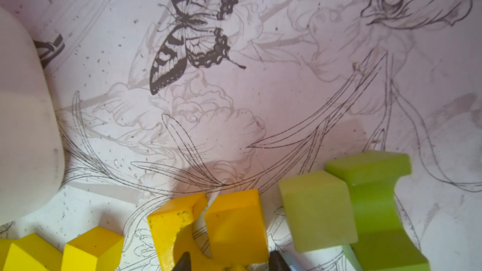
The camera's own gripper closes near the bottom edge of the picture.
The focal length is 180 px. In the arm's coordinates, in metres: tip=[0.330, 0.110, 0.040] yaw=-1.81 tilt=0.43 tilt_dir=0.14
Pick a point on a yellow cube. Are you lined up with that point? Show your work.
Yellow cube: pixel (235, 222)
Where the gripper would land: (231, 259)
Error right in the picture ≈ 0.002 m
Error up in the picture ≈ 0.019 m
Picture right, in the arm's axes = (cos(yaw), sin(yaw)) = (cos(-1.81), sin(-1.81)) = (-0.237, -0.972)
Picture up, in the arm's axes = (-sin(yaw), cos(yaw)) = (0.972, -0.237)
Move = error right × picture right + error up × picture up = 0.002 × (-0.237, -0.972) + 0.019 × (0.972, -0.237) = (0.018, -0.006) m
Goal = tip + move = (0.330, 0.110) + (0.018, -0.006) = (0.348, 0.104) m
Length of the move = √(0.018² + (-0.006)²) = 0.019 m
Lined up (within 0.02 m)? 0.019 < 0.02, so yes
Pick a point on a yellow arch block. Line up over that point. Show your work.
Yellow arch block: pixel (172, 219)
Where the gripper would land: (231, 259)
Error right in the picture ≈ -0.034 m
Error up in the picture ≈ 0.017 m
Picture right, in the arm's axes = (cos(yaw), sin(yaw)) = (cos(-1.81), sin(-1.81)) = (-0.237, -0.972)
Picture up, in the arm's axes = (-sin(yaw), cos(yaw)) = (0.972, -0.237)
Move = error right × picture right + error up × picture up = -0.034 × (-0.237, -0.972) + 0.017 × (0.972, -0.237) = (0.025, 0.029) m
Goal = tip + move = (0.330, 0.110) + (0.025, 0.029) = (0.355, 0.139) m
Length of the move = √(0.025² + 0.029²) = 0.038 m
Lined up before the move (within 0.02 m)? 0.038 ≥ 0.02, so no
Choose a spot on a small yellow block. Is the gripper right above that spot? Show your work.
Small yellow block: pixel (92, 253)
Where the gripper would land: (231, 259)
Error right in the picture ≈ -0.093 m
Error up in the picture ≈ -0.010 m, after correcting for the viewing angle (in raw pixels, the point is above the landing spot)
Picture right, in the arm's axes = (cos(yaw), sin(yaw)) = (cos(-1.81), sin(-1.81)) = (-0.237, -0.972)
Picture up, in the arm's axes = (-sin(yaw), cos(yaw)) = (0.972, -0.237)
Move = error right × picture right + error up × picture up = -0.093 × (-0.237, -0.972) + (-0.010) × (0.972, -0.237) = (0.012, 0.093) m
Goal = tip + move = (0.330, 0.110) + (0.012, 0.093) = (0.342, 0.203) m
Length of the move = √(0.012² + 0.093²) = 0.094 m
Lined up (within 0.02 m)? 0.094 ≥ 0.02, so no
